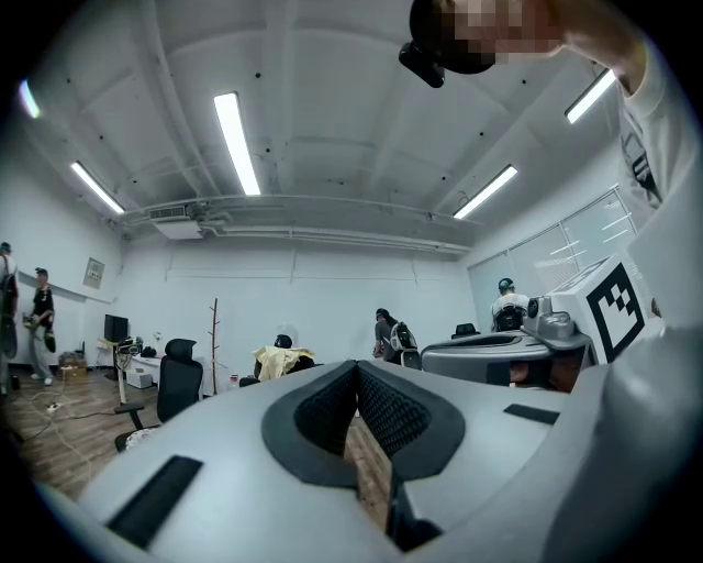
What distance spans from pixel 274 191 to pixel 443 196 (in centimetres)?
314.8

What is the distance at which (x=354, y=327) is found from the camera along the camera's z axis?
2732 mm

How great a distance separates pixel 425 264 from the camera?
11.429 feet

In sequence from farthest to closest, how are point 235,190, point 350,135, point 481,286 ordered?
1. point 481,286
2. point 235,190
3. point 350,135

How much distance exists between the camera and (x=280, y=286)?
8.785ft

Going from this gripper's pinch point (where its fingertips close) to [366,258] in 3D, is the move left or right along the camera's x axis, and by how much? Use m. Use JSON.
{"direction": "right", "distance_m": 0.245}

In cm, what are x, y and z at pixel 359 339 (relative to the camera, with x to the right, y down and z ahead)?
(10.7, 98.4, 268.2)

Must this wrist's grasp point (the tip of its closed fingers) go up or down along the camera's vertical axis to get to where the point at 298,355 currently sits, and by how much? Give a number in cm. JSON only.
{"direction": "down", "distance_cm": 29.5}

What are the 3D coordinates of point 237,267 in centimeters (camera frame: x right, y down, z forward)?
(-204.4, -22.5, 259.0)

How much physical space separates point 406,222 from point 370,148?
1.764 metres

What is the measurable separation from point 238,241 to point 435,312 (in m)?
4.079

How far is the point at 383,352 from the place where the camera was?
2.072 m

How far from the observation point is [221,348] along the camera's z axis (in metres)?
2.121

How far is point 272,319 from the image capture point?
8.150 feet

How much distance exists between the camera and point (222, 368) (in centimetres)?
201.6

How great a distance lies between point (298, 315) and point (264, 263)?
111.3cm

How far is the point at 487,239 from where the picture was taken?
2873mm

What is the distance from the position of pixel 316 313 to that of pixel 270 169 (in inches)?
97.70

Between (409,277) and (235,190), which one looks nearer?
(235,190)

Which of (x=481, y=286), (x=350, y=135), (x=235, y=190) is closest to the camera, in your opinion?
(x=350, y=135)

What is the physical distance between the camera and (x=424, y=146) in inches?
81.65

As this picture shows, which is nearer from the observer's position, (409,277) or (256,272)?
(256,272)

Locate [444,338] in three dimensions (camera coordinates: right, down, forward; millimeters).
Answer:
(1809, 1149, 2967)

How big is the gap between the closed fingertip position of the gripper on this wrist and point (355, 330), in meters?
2.723

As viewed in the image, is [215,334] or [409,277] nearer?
[215,334]

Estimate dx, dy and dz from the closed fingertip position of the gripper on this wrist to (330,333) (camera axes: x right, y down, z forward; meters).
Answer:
(-0.387, 0.815, 2.503)

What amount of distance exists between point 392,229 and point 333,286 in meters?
1.724
